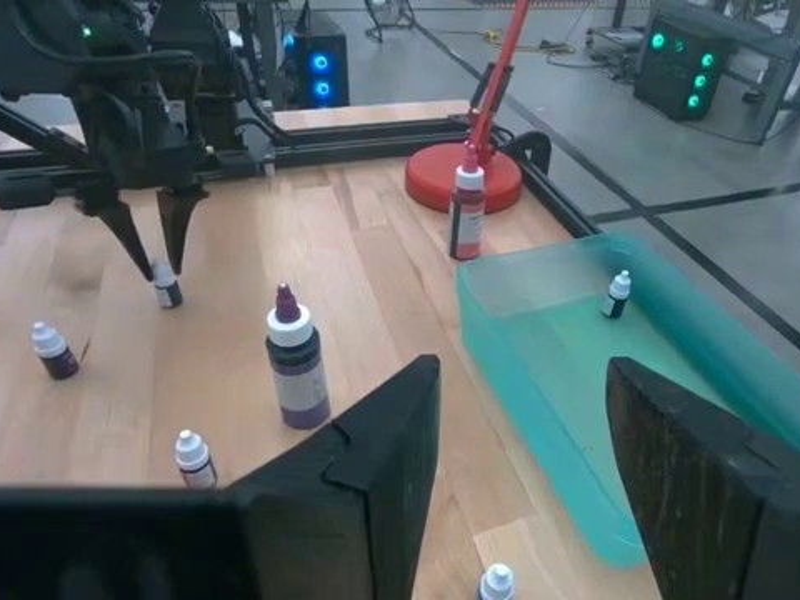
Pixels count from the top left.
Holding the gripper still, which way must the purple-capped bottle @ x=295, y=355 be shifted, left or right as the camera sees it, to end up at the gripper?
right
Suppose a hand presses on the camera-view left side of the purple-capped bottle @ x=295, y=355 and shoves it sideways; will the purple-capped bottle @ x=295, y=355 go away from the gripper or toward the gripper?
toward the gripper
After a horizontal flip of this frame, like a selfie preview, where would the small whitish bottle @ x=192, y=449 appear: left or right?
right
